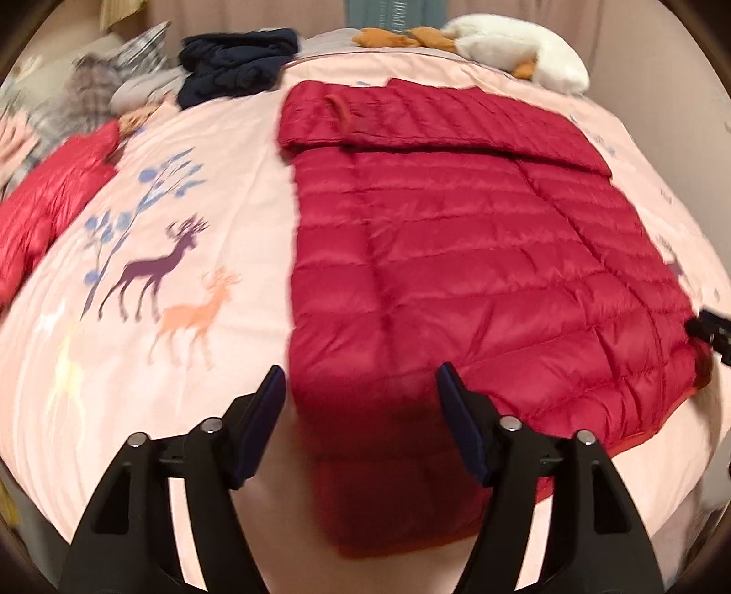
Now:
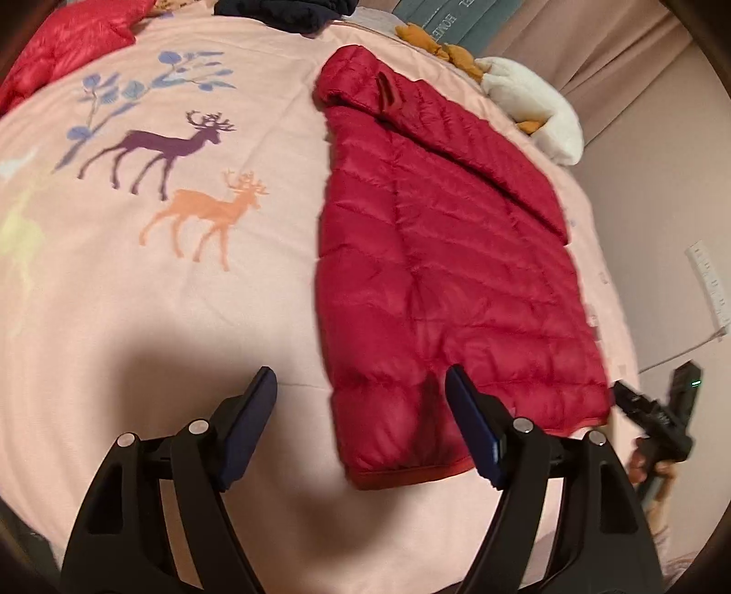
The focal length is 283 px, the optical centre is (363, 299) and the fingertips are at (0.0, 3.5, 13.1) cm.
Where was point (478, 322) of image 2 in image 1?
[475, 353]
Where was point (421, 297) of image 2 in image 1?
[394, 346]
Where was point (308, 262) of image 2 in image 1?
[280, 339]
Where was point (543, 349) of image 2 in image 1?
[595, 344]
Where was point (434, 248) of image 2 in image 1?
[415, 272]
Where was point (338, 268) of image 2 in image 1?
[297, 343]
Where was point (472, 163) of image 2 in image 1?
[456, 142]
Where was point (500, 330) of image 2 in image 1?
[512, 350]
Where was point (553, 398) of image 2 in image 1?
[620, 401]
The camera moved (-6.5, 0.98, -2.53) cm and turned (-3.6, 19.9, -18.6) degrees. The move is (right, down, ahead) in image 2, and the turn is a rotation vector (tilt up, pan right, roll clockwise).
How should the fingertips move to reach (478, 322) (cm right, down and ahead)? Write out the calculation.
Match in image 1: (475, 353)
Lens distortion: small
Without the rotation = (475, 353) rotated by (3.6, -19.9, 18.6) degrees = (354, 347)
Parallax in x = 354 - 478 = -124 px
Pixels from centre = 354 - 363 = -9 px
Depth = (focal length × move right - pixels from centre × move ahead) / parallax = (283 × (-6.5) - (-9) × (-2.53)) / (-124) = (-1839.5 - 22.77) / (-124) = -1862.27 / (-124) = 15.0 cm
Right of the camera ≈ 6.5 cm
Down from the camera ≈ 1.3 cm
Offset = (right, down, depth) - fingertips = (6.5, 1.3, 15.0) - (0.0, 3.5, 13.1) = (6.5, -2.2, 1.9) cm
Between the fingers? no
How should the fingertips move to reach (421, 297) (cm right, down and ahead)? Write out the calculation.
Match in image 1: (394, 346)
Lens distortion: small
Without the rotation = (394, 346) rotated by (3.6, -19.9, 18.6) degrees = (282, 321)
Parallax in x = 282 - 421 = -139 px
Pixels from centre = 282 - 363 = -81 px
Depth = (focal length × move right - pixels from centre × move ahead) / parallax = (283 × (-6.5) - (-81) × (-2.53)) / (-139) = (-1839.5 - 204.93) / (-139) = -2044.43 / (-139) = 14.7 cm
Right of the camera = (x - centre x) × depth / focal length = (421 - 363) × 14.7 / 283 = 3.0 cm
Down from the camera = (y - centre y) × depth / focal length = (297 - 299) × 14.7 / 283 = -0.1 cm
Offset = (right, down, depth) - fingertips = (3.0, -0.1, 14.7) - (0.0, 3.5, 13.1) = (3.0, -3.6, 1.6) cm
Between the fingers? no
